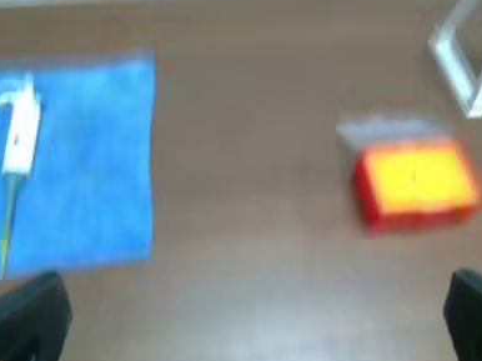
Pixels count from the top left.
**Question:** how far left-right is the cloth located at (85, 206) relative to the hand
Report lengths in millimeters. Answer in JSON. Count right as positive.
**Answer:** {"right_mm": -211}

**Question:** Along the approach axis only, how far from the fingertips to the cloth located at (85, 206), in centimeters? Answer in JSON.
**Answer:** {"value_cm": 31.0}

